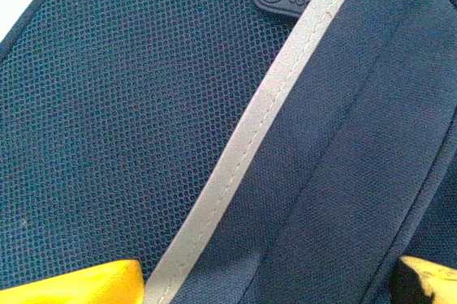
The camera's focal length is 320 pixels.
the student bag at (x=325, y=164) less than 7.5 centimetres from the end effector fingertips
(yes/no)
yes
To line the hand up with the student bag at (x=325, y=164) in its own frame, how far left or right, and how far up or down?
right by 1.9 centimetres, up by 2.9 centimetres
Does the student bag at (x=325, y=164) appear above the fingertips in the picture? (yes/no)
yes
